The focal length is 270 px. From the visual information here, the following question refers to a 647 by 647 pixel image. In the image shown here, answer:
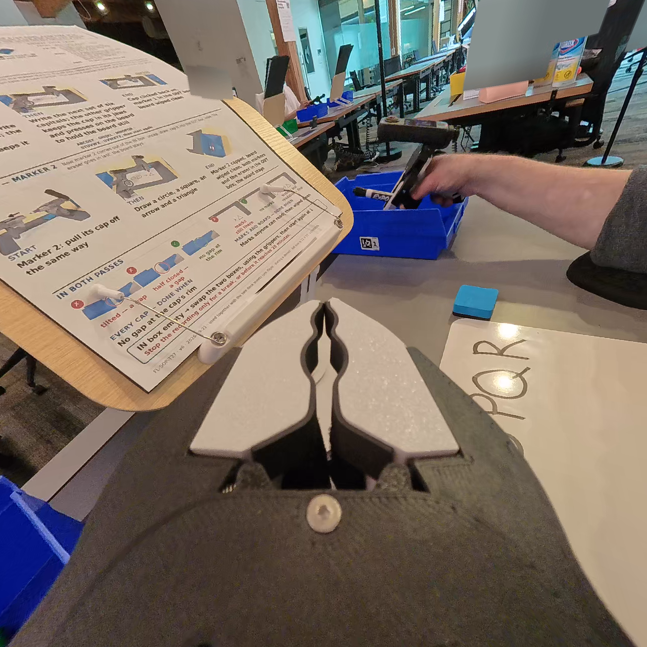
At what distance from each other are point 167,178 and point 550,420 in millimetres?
440

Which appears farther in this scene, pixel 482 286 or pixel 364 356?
pixel 482 286

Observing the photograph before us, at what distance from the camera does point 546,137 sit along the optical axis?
1.73 meters

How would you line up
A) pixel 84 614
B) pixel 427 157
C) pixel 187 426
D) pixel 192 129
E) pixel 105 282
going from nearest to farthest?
pixel 84 614, pixel 187 426, pixel 105 282, pixel 192 129, pixel 427 157

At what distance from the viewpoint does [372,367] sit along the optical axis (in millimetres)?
86

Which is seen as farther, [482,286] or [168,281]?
[482,286]

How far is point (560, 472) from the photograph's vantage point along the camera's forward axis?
0.24 metres

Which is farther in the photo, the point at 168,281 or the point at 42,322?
the point at 168,281

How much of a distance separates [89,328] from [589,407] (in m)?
0.44

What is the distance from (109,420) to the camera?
417 millimetres

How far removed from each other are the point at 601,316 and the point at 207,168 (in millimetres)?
497

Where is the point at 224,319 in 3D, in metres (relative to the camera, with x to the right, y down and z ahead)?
(-0.083, -0.003, 0.228)

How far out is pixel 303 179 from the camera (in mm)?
344

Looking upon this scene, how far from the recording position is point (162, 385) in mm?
198

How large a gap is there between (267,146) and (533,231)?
0.50 meters

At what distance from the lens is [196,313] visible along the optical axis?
0.730ft

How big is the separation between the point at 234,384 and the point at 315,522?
0.04 meters

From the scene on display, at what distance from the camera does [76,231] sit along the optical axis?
0.21 metres

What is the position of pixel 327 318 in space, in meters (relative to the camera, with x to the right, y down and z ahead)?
(0.002, -0.002, 0.119)

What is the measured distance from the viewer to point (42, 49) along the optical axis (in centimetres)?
28.8

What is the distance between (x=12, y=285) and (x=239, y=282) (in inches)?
5.71

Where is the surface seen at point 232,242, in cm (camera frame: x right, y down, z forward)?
(-8.8, -7.7, 26.3)

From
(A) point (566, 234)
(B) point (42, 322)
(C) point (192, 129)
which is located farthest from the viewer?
(A) point (566, 234)
